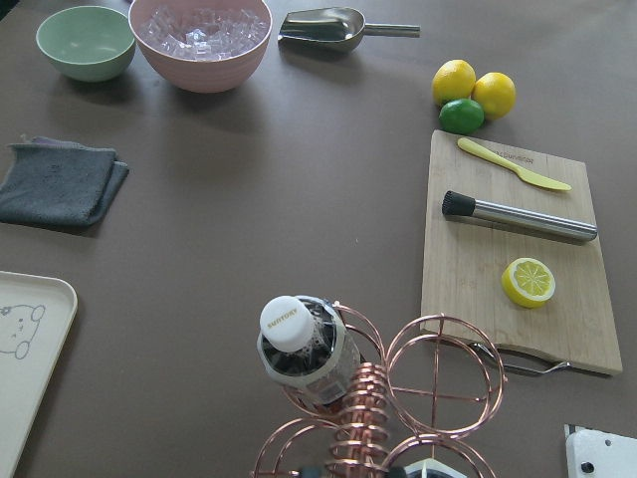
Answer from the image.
**Estimate how far from the lens the spot at pixel (532,259) is. Give it in inches. Leave out the unit.**
22.4

**From the camera, how far is the spot at pixel (301,259)? Give it in inches. Leave out the unit.**
22.5

**How far is the spot at pixel (325,75) from where the picture was taken? Give it in inches. Leave out the unit.**
29.8

**How far is the spot at pixel (295,68) from me, looking through this camera? Give it in inches. Leave out the unit.**
29.8

**Can you tell how far the spot at pixel (208,204) is from the camera? Give it in inches. Leave out the unit.**
23.5

**Compute the depth of the spot at pixel (453,429) in camera coordinates. Give it in inches. Leave out the unit.**
19.2

